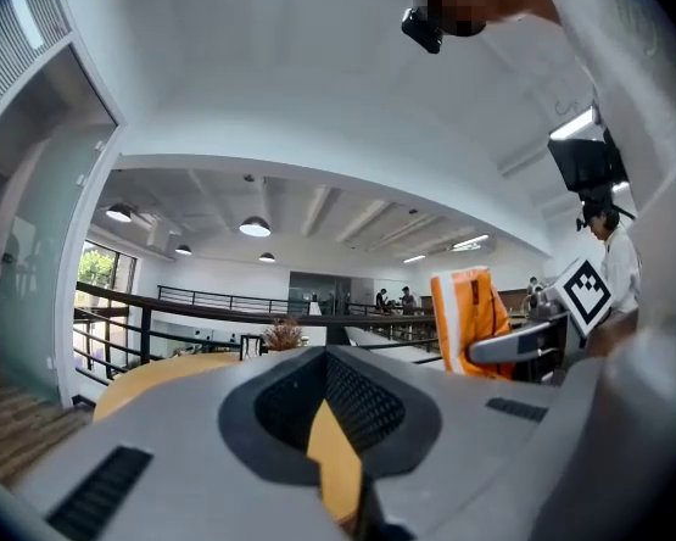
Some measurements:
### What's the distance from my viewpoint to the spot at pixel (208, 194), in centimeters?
approx. 347.4 cm

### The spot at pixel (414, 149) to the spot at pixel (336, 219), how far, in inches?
approx. 148.5 in

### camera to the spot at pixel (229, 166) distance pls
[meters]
approx. 1.196 m

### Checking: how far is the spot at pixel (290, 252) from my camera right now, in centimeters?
approx. 595.0 cm

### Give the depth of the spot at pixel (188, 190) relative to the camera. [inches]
approx. 129.5 in

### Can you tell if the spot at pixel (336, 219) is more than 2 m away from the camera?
yes

